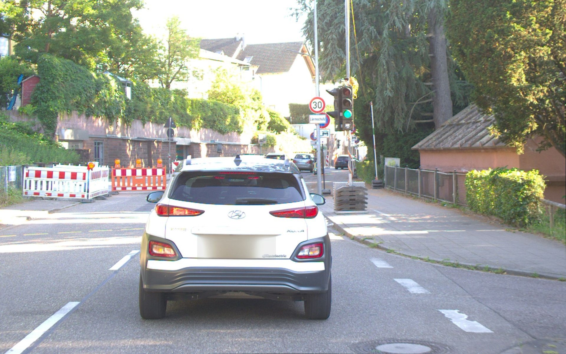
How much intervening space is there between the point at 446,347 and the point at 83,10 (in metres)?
49.8

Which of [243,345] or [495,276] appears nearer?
[243,345]

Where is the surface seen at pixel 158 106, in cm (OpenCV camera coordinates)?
(-838, -450, 6884)

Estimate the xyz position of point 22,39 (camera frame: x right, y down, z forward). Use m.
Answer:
(-17.24, -8.90, 67.43)

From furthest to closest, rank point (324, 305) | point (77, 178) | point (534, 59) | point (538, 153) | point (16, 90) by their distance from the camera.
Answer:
point (16, 90), point (77, 178), point (538, 153), point (534, 59), point (324, 305)

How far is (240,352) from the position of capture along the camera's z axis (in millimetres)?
8272

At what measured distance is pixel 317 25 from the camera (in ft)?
128

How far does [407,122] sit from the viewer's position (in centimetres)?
3912

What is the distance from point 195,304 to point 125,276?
4247mm

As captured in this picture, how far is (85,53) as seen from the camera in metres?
59.5

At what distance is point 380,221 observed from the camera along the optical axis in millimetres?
22697

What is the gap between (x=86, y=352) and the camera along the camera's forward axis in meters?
8.21

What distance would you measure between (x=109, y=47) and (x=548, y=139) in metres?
39.2

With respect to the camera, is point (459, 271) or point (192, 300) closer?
point (192, 300)

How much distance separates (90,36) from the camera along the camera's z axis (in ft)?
182

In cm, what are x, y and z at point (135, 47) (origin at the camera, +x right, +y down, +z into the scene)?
(-897, -771, 6233)

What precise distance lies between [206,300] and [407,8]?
29.1 meters

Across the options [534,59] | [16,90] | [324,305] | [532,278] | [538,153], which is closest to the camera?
[324,305]

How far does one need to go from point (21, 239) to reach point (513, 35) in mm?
10392

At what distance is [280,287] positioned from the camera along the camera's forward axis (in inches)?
340

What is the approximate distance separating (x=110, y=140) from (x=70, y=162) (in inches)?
739

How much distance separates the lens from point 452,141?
33515 millimetres

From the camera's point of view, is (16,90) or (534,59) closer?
(534,59)
